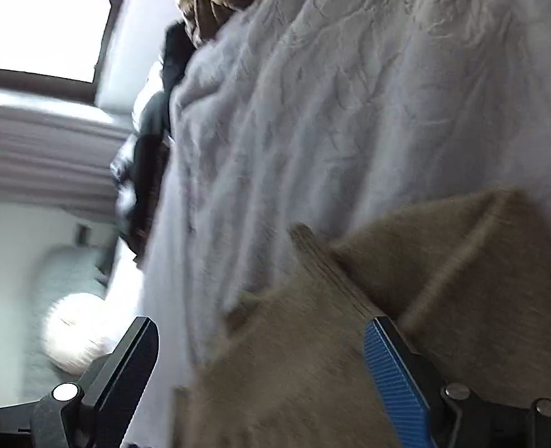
Prompt: The spot at pixel (233, 408) — depth?
Response: 258 mm.

Prompt: Range to the spot at pixel (413, 72)?
Response: 139 mm.

Prompt: camera to the spot at pixel (123, 123) longer than camera to the spot at pixel (395, 213)?
Response: Yep.

Prompt: Please identify which of the spot at pixel (448, 94) and the spot at pixel (100, 202) is nearest the camera.
Response: The spot at pixel (448, 94).

